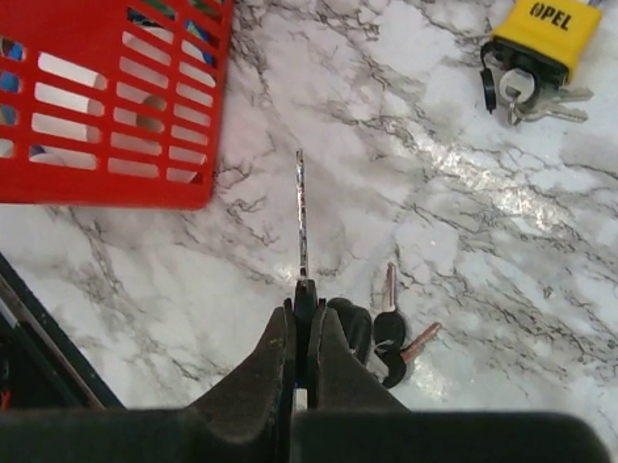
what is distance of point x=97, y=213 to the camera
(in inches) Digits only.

18.5

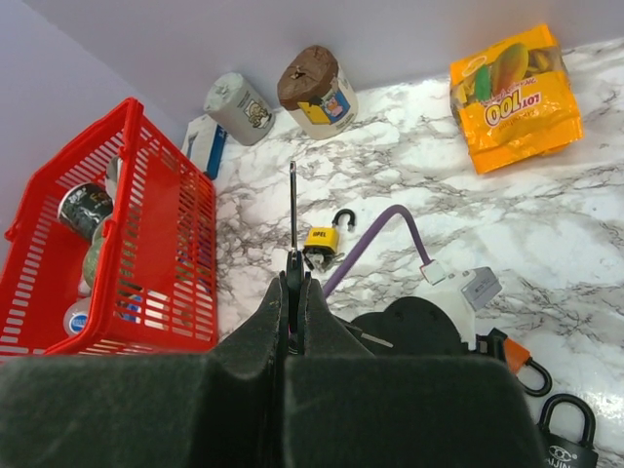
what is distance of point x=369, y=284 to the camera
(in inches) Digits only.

21.2

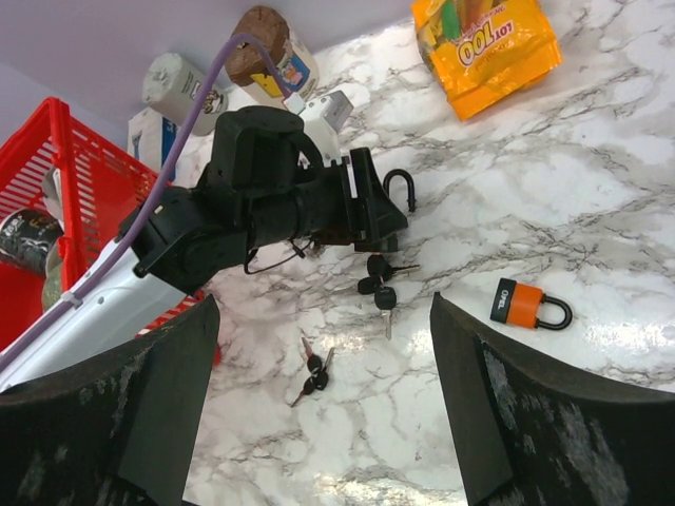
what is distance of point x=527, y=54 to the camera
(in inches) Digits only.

17.5

